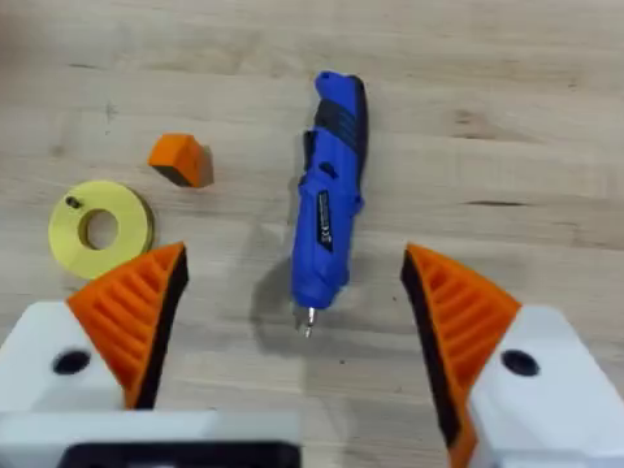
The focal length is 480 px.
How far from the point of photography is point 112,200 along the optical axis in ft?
1.356

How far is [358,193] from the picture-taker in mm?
406

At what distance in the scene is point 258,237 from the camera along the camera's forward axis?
43.1 cm

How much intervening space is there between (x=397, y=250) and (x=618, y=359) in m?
0.211

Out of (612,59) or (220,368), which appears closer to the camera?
(220,368)

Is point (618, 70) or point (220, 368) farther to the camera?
point (618, 70)

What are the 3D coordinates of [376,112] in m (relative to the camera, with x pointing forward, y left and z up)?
(0.446, -0.059, 0.113)

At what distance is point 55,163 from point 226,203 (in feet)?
0.548

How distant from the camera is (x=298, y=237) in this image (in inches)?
15.63

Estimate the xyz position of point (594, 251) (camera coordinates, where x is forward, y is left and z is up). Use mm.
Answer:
(440, -251, -16)

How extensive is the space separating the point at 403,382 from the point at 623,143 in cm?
29.6

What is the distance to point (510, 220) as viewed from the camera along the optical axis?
1.444ft

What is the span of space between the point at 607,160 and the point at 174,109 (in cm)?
40.1

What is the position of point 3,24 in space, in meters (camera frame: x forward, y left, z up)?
(0.442, 0.302, 0.206)

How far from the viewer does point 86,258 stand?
0.408 metres

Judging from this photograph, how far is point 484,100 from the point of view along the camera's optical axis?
0.450m

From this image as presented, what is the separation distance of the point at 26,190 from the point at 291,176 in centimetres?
24.8

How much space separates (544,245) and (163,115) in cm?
36.8

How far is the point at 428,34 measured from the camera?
455mm

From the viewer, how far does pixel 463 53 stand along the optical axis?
45.4 centimetres
